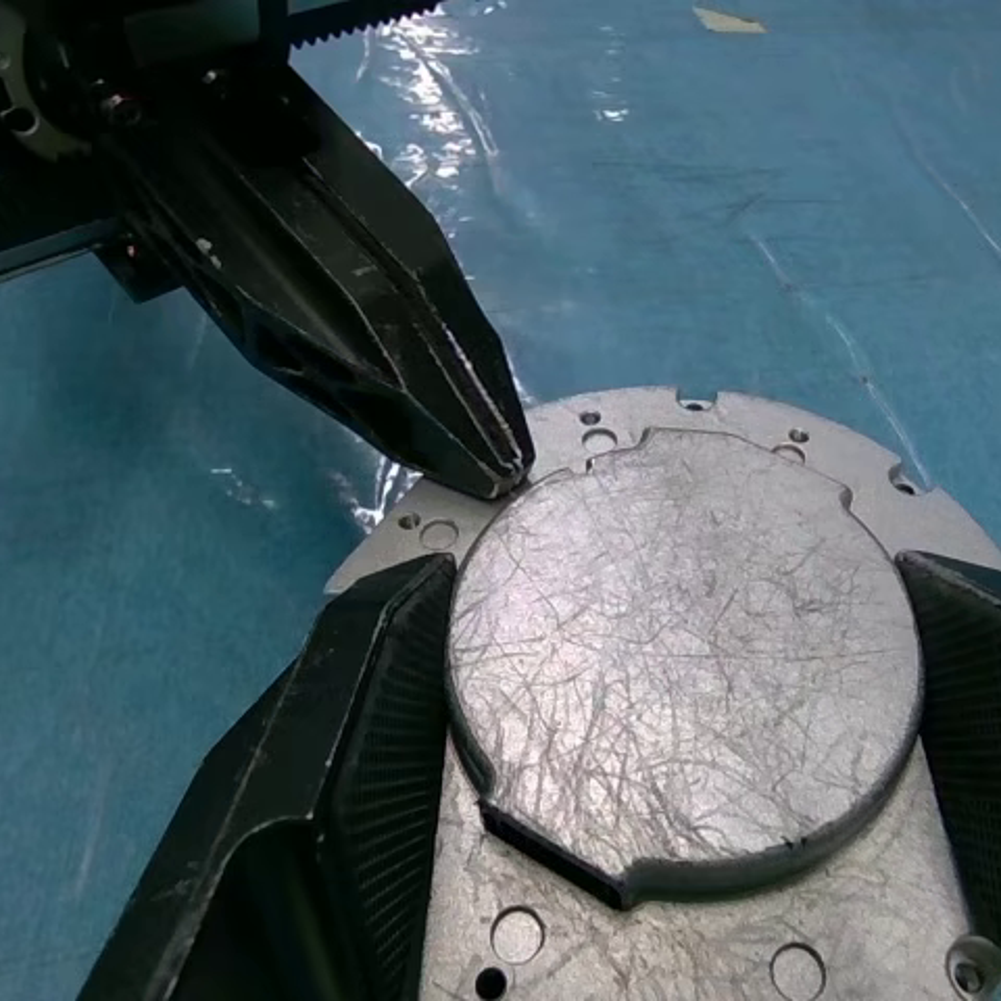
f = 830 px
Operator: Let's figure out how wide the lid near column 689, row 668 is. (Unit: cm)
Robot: 5.4 cm.
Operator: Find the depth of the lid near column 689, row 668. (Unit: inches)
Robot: 3.5 in.
